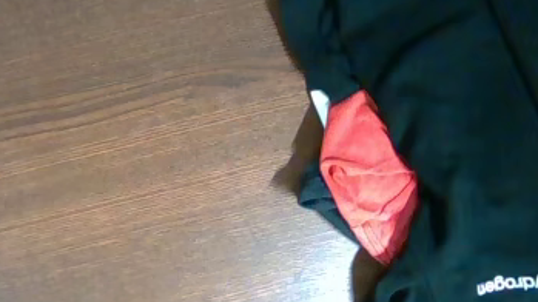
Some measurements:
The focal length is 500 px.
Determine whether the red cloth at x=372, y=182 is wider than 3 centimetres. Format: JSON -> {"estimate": true}
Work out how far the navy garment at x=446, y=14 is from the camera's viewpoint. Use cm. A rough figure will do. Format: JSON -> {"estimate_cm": 41}
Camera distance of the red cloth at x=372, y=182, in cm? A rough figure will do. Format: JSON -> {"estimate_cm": 42}
